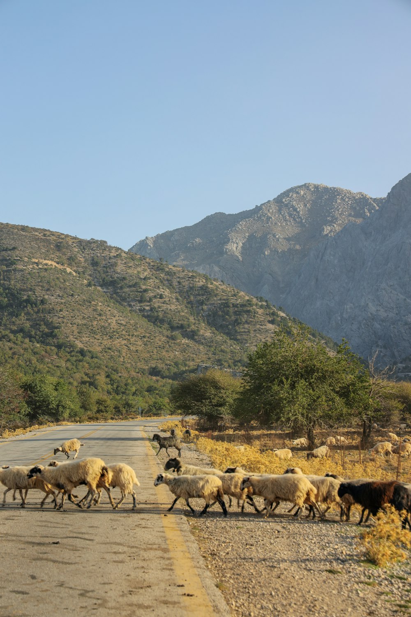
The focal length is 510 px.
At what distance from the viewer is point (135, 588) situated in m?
5.94

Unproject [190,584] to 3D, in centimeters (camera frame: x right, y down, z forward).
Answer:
(-18, 331, 612)

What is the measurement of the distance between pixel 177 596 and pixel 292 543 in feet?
11.6

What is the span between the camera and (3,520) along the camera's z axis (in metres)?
9.84

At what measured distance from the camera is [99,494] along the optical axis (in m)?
12.0

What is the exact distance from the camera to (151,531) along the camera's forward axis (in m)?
9.13

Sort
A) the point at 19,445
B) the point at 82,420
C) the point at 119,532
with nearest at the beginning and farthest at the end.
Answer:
the point at 119,532 → the point at 19,445 → the point at 82,420

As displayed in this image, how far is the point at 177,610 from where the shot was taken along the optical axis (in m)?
5.27

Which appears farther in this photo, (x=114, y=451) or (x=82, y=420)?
(x=82, y=420)

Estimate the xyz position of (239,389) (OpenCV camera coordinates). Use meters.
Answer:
(3.33, 7.98, 50.06)

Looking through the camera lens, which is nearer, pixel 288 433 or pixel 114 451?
pixel 114 451

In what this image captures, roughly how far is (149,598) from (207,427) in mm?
45163

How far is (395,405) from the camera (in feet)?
153

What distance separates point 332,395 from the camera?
3102 centimetres

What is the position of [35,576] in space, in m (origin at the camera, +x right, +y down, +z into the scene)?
(-2.12, 3.34, 6.36)

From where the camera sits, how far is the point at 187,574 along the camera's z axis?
21.4ft

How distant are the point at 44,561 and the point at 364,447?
96.7 feet

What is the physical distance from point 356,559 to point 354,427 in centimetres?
4509

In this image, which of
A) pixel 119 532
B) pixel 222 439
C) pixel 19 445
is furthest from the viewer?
pixel 222 439

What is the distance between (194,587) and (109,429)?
44.1m

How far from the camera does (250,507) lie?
12344 millimetres

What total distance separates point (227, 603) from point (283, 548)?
2.96 meters

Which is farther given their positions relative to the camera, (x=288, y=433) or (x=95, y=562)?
(x=288, y=433)
